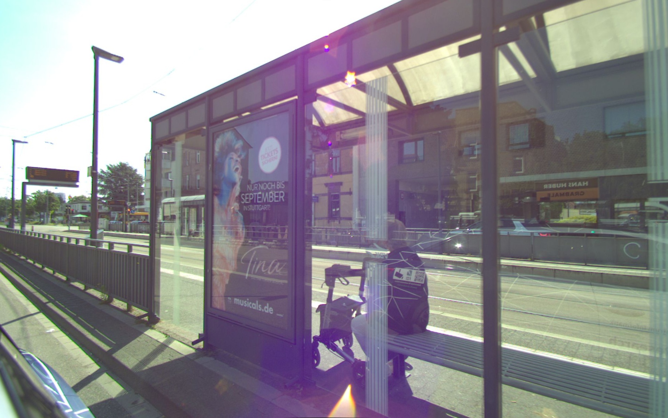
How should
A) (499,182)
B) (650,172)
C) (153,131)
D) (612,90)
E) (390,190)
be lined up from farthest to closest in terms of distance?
(650,172), (153,131), (612,90), (390,190), (499,182)

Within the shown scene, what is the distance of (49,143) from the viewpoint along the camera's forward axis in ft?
63.5

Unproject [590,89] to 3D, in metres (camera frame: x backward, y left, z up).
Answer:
(-2.95, -2.23, 0.97)

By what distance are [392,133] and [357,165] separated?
0.29 meters

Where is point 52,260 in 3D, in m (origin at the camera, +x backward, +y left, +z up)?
(-8.49, 6.77, -1.26)

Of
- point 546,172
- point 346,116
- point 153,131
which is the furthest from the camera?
point 546,172

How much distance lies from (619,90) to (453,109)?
1.36 metres

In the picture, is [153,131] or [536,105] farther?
[153,131]

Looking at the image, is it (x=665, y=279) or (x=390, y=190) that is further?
(x=665, y=279)

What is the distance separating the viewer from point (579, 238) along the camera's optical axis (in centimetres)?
1059

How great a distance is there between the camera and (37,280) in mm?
7490

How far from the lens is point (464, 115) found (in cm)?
363

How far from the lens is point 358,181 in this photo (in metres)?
2.33

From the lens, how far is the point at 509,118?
5.52ft

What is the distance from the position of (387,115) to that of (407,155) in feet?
0.96

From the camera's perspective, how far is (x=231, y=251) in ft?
59.6

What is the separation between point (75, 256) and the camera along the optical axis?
6.93 m

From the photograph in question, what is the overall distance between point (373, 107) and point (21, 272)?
10.7m

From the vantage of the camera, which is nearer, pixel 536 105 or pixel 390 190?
pixel 390 190

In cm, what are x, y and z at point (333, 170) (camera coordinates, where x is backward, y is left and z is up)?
(-246, -4, 25)

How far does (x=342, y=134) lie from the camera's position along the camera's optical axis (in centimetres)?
236

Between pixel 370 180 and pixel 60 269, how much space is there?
8.68m

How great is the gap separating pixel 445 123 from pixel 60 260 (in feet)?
28.7
